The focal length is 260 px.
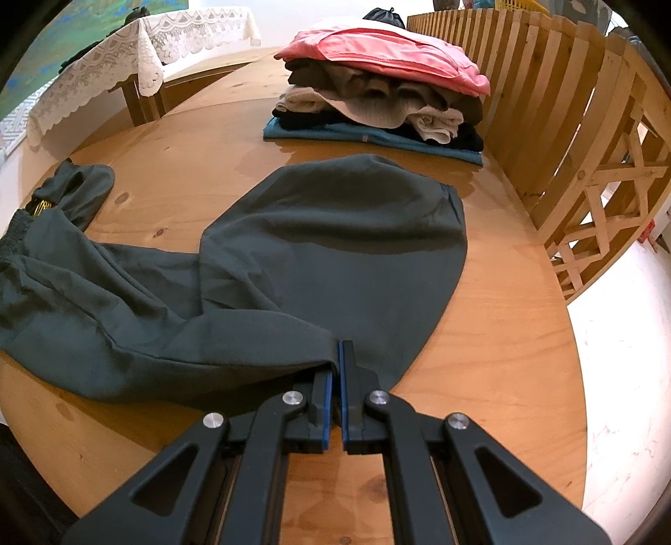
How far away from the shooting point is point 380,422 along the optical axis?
71 mm

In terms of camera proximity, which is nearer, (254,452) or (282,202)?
(254,452)

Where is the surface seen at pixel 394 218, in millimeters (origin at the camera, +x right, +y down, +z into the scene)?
(46, -47, 195)

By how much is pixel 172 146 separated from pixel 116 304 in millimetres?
300

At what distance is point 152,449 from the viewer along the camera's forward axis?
107 mm

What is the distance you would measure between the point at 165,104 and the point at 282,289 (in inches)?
42.25

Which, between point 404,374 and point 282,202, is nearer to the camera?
point 404,374

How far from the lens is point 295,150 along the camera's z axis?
28.1 centimetres

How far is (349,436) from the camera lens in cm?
6.5

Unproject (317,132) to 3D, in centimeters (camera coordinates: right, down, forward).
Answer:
(-2.3, -18.3, 28.5)

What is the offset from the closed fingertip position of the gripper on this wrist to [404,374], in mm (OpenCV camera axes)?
(41, 22, 16)

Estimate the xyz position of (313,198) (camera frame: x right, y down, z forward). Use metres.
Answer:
(-0.019, -0.066, 0.206)

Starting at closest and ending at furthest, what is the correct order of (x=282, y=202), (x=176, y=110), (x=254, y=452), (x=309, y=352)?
(x=254, y=452) < (x=309, y=352) < (x=282, y=202) < (x=176, y=110)

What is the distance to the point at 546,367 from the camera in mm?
141

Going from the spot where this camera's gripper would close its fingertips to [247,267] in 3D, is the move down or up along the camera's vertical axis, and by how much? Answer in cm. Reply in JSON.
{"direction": "up", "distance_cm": 4.4}

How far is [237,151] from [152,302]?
8.70 inches

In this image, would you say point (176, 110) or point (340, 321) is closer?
point (340, 321)

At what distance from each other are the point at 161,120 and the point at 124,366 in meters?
0.577

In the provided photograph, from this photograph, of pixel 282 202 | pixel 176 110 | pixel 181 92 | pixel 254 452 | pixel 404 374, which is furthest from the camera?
pixel 181 92

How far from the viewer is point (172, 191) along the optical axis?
24.2 centimetres

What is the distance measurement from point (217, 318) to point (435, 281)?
146 millimetres

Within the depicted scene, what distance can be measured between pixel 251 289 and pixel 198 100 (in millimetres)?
608

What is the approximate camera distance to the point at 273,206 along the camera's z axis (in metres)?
0.206

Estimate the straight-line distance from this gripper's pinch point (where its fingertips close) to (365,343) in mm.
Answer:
28

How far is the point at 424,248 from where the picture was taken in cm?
19.3

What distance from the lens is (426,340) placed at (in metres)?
0.154

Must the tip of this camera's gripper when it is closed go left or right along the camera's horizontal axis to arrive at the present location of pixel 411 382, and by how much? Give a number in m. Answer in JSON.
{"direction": "right", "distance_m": 0.045}
